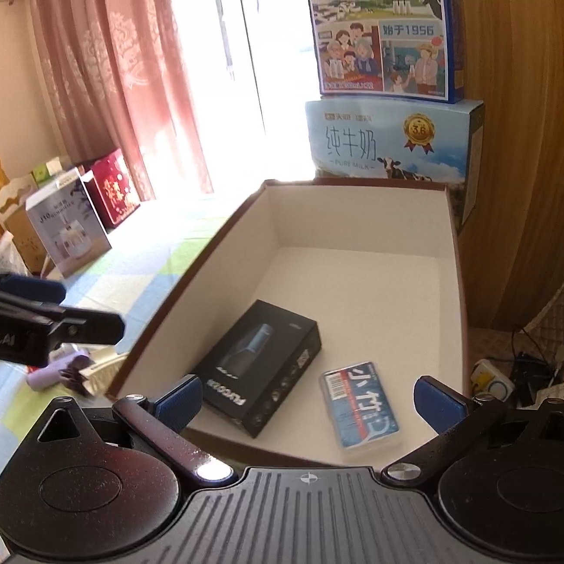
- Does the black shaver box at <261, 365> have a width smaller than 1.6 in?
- no
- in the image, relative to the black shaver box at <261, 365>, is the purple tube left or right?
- left
